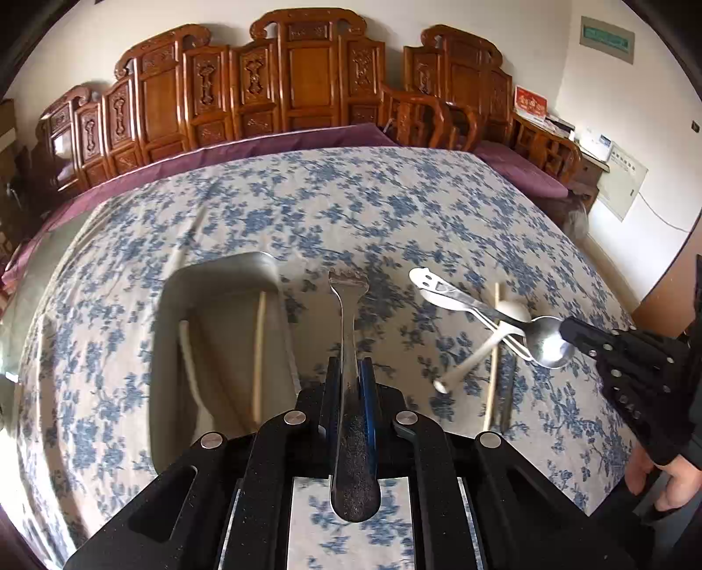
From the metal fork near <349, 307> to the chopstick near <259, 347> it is 14 centimeters.
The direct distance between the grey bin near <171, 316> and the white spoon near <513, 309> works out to 36 centimeters.
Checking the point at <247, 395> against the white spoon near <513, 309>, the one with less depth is the point at <247, 395>.
